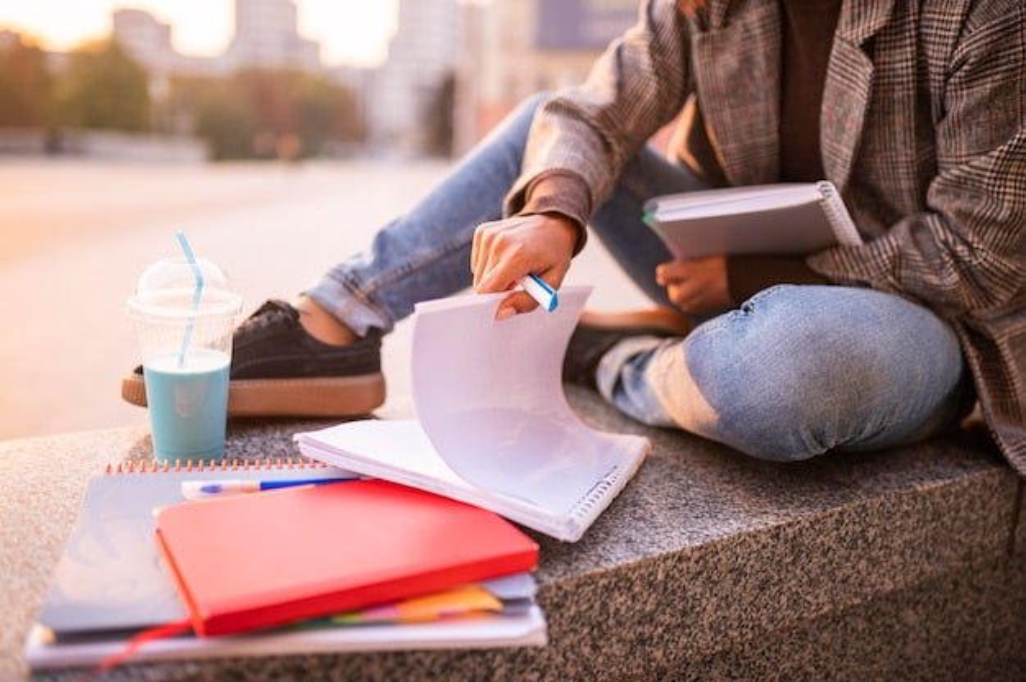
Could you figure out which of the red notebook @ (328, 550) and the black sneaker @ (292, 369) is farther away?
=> the black sneaker
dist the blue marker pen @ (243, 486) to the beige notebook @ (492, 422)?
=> 0.152 m
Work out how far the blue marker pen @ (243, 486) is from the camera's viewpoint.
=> 0.785 m
